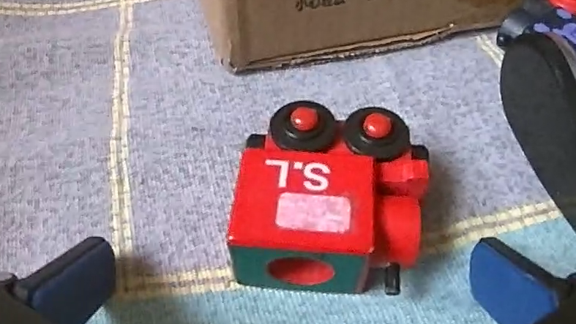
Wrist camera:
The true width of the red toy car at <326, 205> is 0.047 meters.
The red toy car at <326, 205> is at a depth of 0.133 meters.
